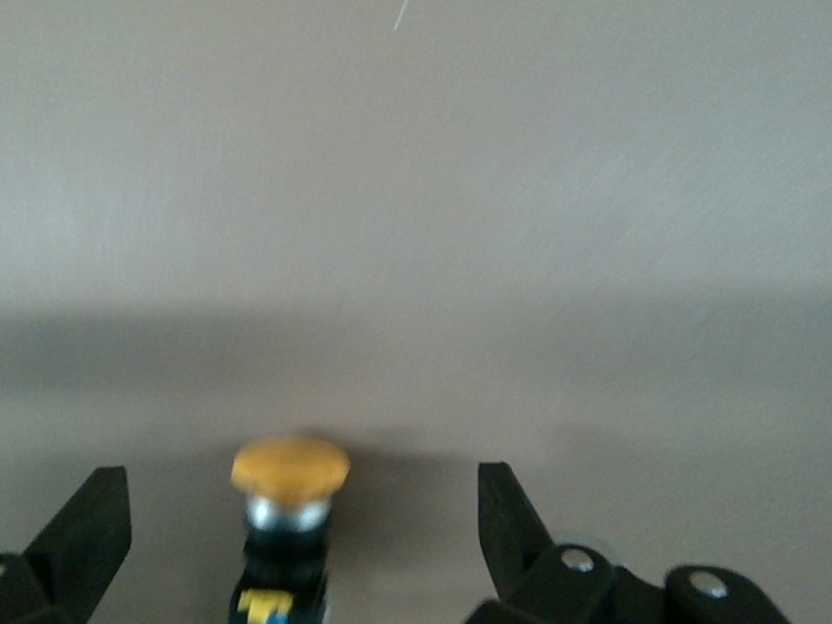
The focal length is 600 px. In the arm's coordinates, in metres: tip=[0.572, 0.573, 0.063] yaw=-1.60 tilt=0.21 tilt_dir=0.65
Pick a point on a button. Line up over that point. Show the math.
Button: at (289, 501)
Where the gripper would land: (334, 425)
Gap right in the image ≈ -0.010 m
Gap up in the image ≈ -0.017 m
Image right, in the arm's axes = (cos(yaw), sin(yaw)) = (cos(-1.60), sin(-1.60)) = (-0.029, -1.000)
Image up, in the arm's axes = (-sin(yaw), cos(yaw)) = (1.000, -0.029)
Move = gap right × image right + gap up × image up = -0.010 × (-0.029, -1.000) + (-0.017) × (1.000, -0.029) = (-0.017, 0.010) m
Goal = tip + move = (0.572, 0.573) + (-0.017, 0.010) = (0.555, 0.583) m
Distance to move = √((-0.017)² + 0.010²) = 0.01972 m
Lined up before the move (within 0.02 m)? 0.01972 < 0.02, so yes
